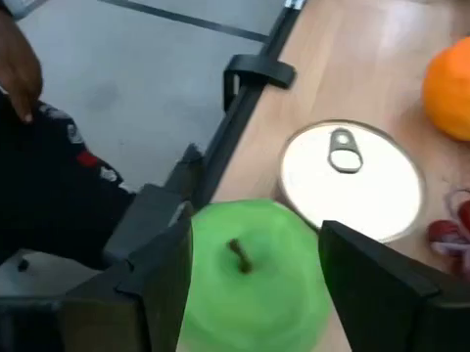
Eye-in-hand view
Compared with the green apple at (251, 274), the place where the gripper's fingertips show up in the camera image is higher.
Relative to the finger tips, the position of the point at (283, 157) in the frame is higher.
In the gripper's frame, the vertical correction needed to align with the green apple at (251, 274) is 2.4 cm down.
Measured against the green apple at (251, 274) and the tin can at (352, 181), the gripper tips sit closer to the green apple.
